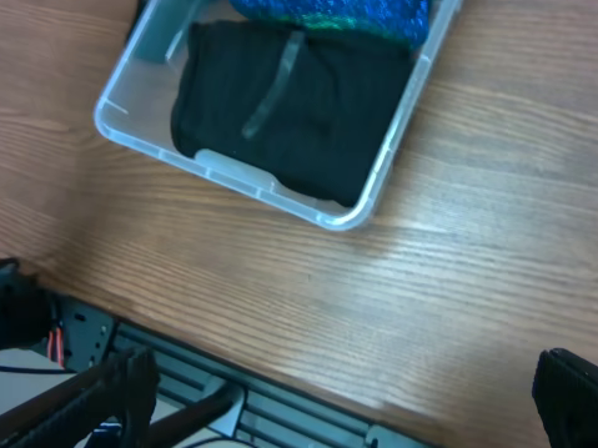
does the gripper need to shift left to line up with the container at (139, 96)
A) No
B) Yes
B
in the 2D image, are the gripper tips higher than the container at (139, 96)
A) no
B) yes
A
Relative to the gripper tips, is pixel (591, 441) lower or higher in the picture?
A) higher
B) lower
B
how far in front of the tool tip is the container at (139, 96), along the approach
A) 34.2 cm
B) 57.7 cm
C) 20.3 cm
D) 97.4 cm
A
